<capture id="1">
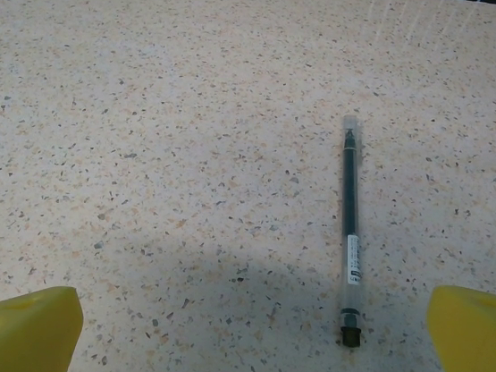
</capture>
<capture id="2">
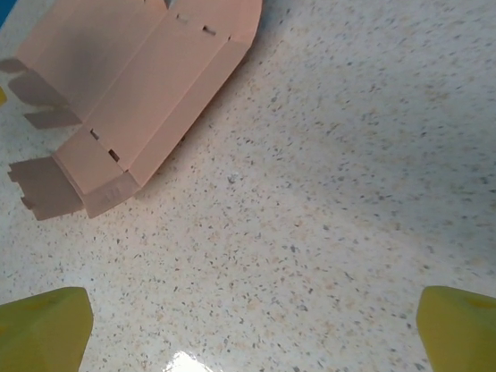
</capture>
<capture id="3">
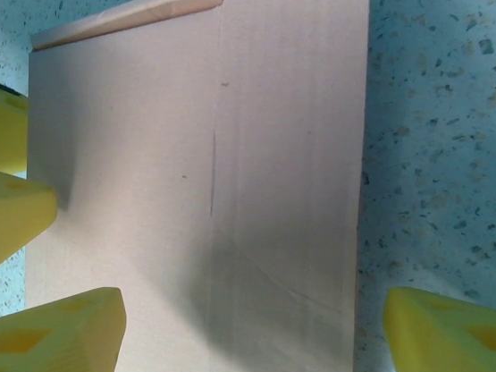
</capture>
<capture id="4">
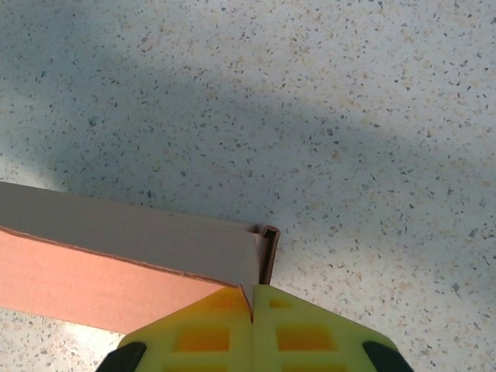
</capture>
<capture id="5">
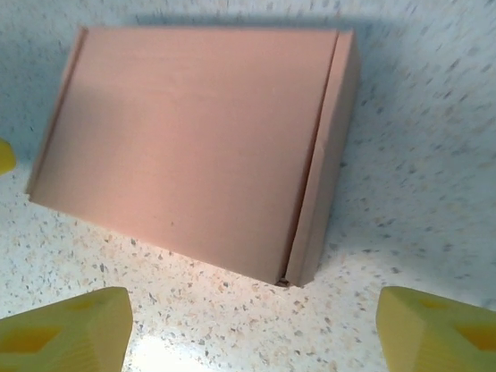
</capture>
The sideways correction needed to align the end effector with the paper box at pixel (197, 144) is 2.3 centimetres left.
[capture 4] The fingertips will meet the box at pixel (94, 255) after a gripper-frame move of 4.5 centimetres left, 0.8 centimetres up and 1.0 centimetres forward.
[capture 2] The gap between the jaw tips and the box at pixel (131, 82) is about 31.3 centimetres.
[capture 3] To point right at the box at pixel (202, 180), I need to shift 1.5 centimetres left and 2.5 centimetres up.
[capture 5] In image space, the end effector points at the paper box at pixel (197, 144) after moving up.
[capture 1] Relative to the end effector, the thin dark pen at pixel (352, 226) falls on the right.
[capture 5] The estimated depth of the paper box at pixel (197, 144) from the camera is 15.1 centimetres.
